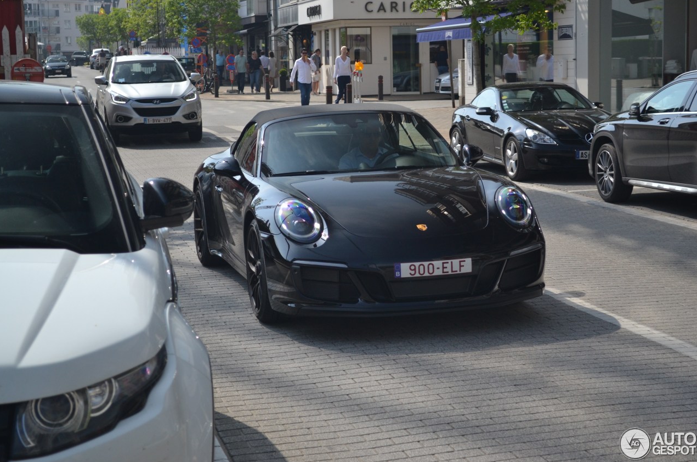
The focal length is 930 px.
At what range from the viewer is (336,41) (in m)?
43.1

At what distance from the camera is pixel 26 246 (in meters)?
3.00

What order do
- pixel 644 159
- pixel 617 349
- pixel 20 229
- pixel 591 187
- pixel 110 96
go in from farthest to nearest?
pixel 110 96, pixel 591 187, pixel 644 159, pixel 617 349, pixel 20 229

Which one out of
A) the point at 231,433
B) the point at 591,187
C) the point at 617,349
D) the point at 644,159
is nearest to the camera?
the point at 231,433

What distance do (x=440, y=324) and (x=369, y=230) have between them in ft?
2.63

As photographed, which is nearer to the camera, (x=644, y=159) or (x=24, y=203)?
(x=24, y=203)

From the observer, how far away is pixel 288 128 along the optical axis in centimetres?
673

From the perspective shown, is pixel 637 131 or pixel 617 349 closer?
pixel 617 349

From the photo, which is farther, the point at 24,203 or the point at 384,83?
the point at 384,83

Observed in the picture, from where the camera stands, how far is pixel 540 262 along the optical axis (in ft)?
18.9

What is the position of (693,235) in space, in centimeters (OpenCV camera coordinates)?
(328, 4, 886)

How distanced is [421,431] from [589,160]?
321 inches

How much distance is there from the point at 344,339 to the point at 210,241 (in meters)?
2.23

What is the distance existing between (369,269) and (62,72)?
75.6 metres

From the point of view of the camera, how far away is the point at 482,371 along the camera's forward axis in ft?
15.9

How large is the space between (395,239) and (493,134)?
28.8ft

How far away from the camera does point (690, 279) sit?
7.02 meters

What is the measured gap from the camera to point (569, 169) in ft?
42.2

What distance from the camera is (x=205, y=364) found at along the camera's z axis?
283 cm

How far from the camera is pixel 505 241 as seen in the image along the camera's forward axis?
5.58 meters

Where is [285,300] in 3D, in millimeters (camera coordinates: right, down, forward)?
(-372, 412, 5504)

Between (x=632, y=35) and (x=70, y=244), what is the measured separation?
19886 mm

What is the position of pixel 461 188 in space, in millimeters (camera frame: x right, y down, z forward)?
(727, -273, 6007)
